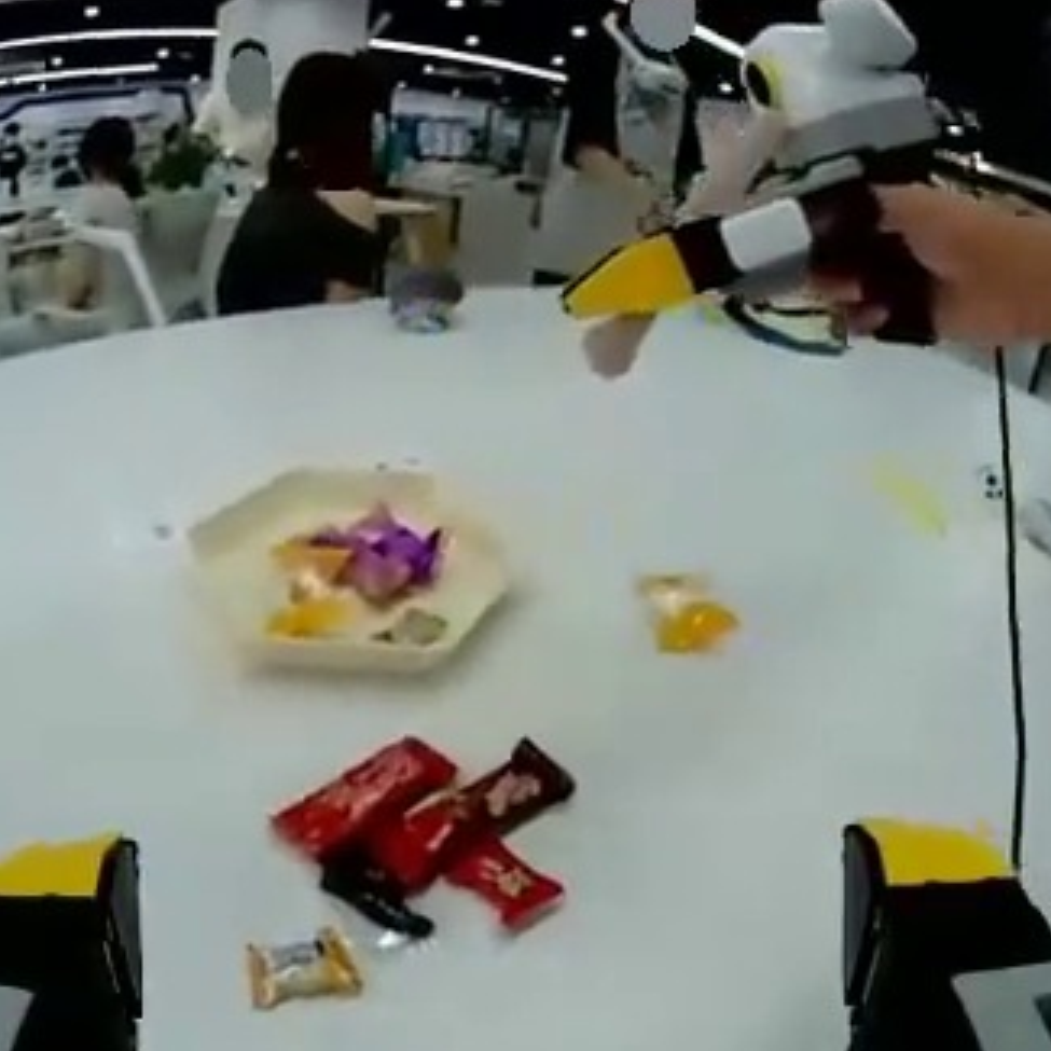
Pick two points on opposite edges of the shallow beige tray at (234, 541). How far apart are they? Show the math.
Physical size ≈ 19.9 cm
Opposite edges: (198, 570), (506, 570)
Apparent size = 506 − 198 = 308 px
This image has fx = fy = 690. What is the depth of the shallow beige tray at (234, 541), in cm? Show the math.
Distance from the camera = focal length × physical size ÷ apparent size = 690 × 19.9 ÷ 308 = 44.6 cm
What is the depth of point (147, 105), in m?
4.788
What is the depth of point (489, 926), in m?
0.243
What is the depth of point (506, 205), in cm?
461.5
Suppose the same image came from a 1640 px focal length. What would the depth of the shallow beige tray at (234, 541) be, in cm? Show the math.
Distance from the camera = focal length × physical size ÷ apparent size = 1640 × 19.9 ÷ 308 = 106.0 cm
